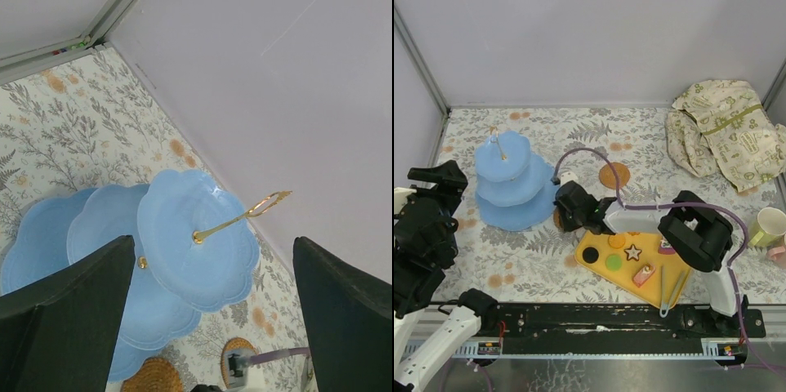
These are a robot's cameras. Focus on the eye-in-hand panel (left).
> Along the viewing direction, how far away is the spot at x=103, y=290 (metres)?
0.112 metres
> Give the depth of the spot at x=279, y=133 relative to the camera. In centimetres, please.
70.0 centimetres
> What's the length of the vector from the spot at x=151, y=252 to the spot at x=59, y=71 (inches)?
16.7 inches
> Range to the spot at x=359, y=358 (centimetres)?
7.9 centimetres
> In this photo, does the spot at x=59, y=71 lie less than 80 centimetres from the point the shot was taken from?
yep
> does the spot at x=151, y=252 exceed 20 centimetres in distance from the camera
yep
